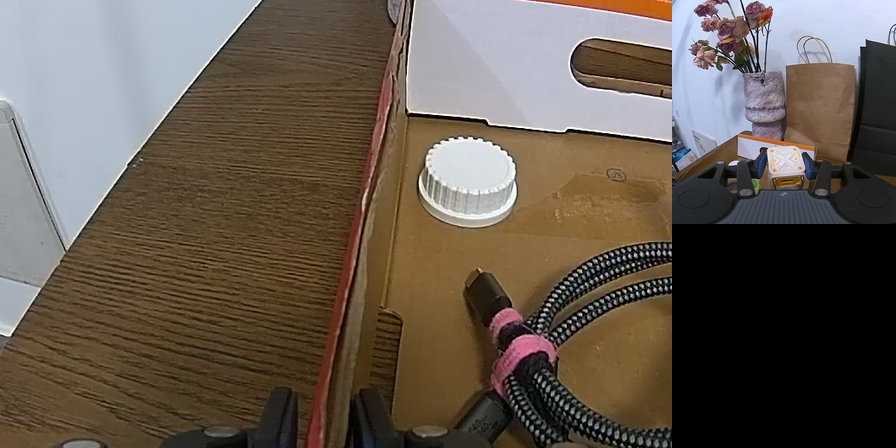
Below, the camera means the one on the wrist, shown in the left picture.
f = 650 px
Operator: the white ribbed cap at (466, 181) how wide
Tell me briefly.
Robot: The true width of the white ribbed cap at (466, 181) is 3.9 cm.
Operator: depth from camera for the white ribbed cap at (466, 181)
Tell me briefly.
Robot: The estimated depth of the white ribbed cap at (466, 181) from the camera is 24.4 cm.
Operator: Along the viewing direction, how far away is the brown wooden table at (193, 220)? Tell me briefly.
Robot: The z-distance from the camera to the brown wooden table at (193, 220) is 26.3 cm.
